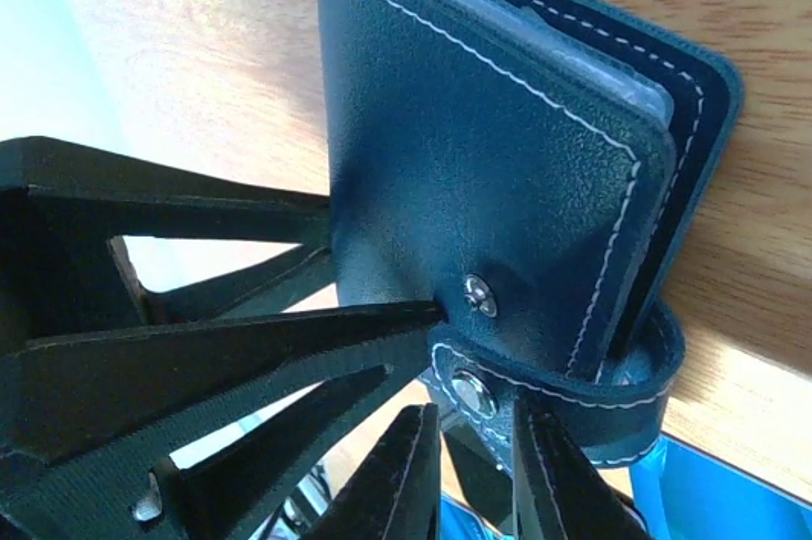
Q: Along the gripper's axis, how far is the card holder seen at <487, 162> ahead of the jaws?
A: 0.9 centimetres.
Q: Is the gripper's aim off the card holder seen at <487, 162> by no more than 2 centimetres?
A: Nope.
